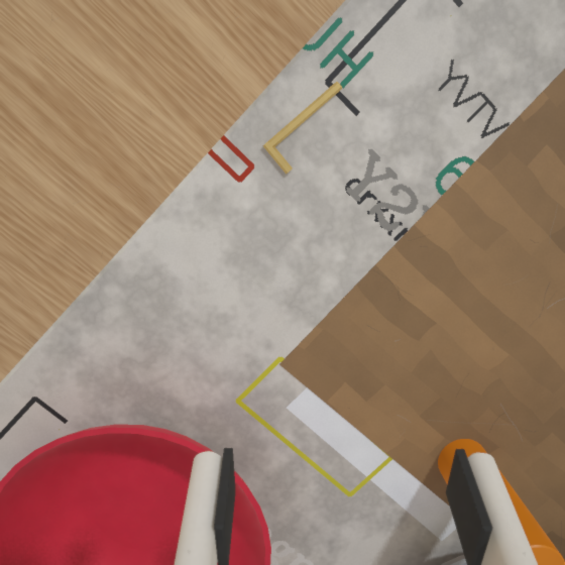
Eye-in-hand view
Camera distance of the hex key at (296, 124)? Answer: Approximately 0.261 metres
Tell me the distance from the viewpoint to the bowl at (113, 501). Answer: Approximately 0.309 metres
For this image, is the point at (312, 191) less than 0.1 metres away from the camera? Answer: No
